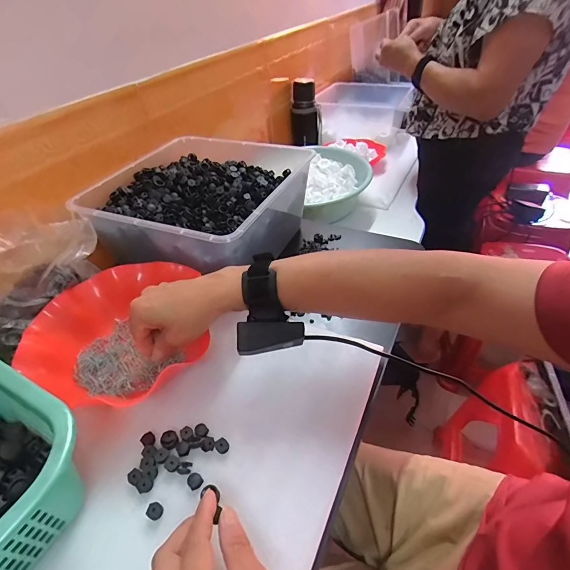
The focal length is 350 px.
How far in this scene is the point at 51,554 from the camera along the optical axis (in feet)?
1.003

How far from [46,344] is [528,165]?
182.7 cm

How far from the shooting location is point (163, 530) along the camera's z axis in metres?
0.314

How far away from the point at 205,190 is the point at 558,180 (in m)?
1.486

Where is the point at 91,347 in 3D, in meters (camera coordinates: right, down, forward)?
(-0.260, 0.083, 0.466)

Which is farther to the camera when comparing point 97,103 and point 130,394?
point 97,103

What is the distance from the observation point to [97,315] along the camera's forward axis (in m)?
0.474

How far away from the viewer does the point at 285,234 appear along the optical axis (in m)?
0.595

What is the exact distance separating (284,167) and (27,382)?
0.510 meters

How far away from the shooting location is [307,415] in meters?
0.378

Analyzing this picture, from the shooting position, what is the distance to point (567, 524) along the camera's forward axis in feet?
0.960

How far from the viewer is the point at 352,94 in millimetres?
1337

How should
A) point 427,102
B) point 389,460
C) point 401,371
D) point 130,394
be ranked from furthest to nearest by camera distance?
point 401,371, point 427,102, point 389,460, point 130,394

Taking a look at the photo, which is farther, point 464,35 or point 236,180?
point 464,35

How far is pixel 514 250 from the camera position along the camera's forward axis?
108.6 centimetres

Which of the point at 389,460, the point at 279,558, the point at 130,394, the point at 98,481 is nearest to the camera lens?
the point at 279,558

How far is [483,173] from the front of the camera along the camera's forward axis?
0.971 metres

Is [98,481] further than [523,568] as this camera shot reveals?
Yes

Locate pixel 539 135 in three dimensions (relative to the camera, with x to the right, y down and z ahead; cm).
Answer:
(100.8, -59.2, 137.6)

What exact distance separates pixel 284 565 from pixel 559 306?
29.1 cm

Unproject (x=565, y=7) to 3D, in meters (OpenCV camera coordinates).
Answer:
(0.485, -0.480, 0.600)

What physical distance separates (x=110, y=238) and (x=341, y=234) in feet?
1.292

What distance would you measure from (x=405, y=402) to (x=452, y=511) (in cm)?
68.8
